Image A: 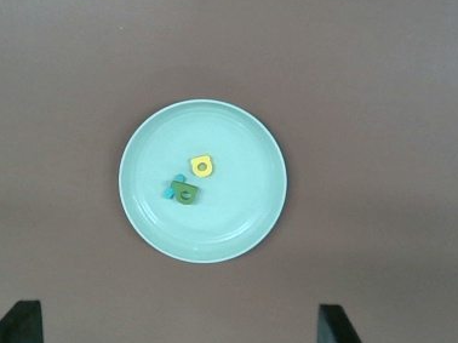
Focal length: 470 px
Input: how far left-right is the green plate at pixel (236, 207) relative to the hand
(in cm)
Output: right by 4.2 centimeters
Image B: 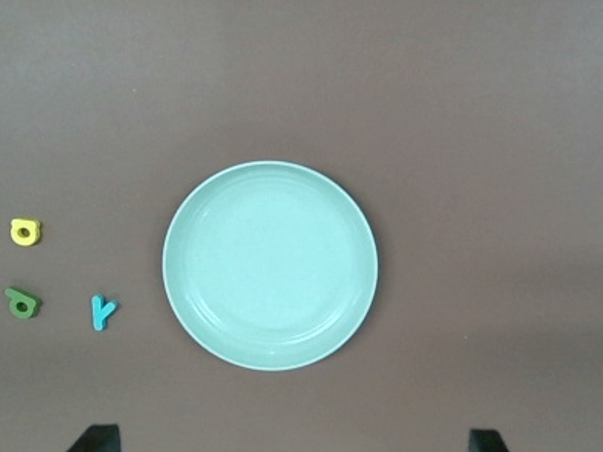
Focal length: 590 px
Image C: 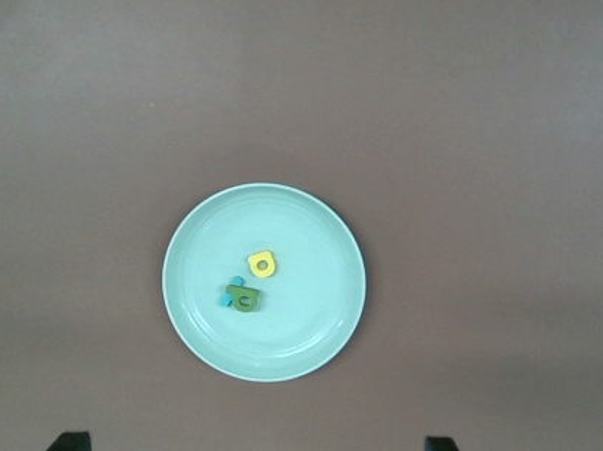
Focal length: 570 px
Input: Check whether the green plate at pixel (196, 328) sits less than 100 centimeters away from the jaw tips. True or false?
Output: true
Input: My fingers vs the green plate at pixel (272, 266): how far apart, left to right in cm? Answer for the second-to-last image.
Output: left by 5.0 centimeters
